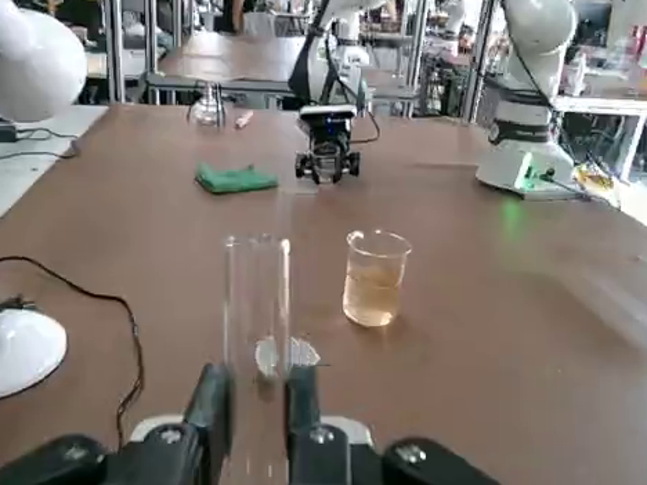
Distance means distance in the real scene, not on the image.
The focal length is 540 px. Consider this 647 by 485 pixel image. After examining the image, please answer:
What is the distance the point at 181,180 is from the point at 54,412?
2.147ft

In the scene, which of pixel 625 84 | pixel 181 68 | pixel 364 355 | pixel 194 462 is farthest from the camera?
pixel 625 84

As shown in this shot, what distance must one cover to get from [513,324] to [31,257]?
0.653 m

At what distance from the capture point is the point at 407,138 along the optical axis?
1.550 m

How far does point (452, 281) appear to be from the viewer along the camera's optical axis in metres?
0.787

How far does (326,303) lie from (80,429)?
33.0cm

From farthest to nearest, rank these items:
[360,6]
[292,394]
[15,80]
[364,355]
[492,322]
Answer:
[360,6] > [492,322] > [364,355] > [15,80] > [292,394]

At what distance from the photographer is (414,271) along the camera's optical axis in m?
0.803

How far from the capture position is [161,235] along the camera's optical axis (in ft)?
2.715

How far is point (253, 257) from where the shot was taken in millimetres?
142

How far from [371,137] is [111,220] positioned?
0.851 m

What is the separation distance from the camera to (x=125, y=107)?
1.630 meters

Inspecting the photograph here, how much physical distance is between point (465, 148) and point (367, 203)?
585 mm

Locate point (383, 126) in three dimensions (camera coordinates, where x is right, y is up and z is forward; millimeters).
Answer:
(184, 360, 1658)

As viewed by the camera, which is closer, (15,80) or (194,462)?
(194,462)

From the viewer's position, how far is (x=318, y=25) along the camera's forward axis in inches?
47.20

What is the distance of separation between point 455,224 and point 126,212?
580 millimetres

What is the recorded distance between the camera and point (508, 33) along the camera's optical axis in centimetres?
106.4

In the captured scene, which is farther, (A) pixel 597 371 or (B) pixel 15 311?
(A) pixel 597 371

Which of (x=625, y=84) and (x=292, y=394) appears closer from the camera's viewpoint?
(x=292, y=394)

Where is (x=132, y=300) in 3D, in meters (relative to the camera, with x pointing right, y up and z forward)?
(-0.237, -0.072, 0.654)

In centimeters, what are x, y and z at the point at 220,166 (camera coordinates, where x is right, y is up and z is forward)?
(-22.6, 16.8, 116.1)

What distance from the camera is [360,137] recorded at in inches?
59.21
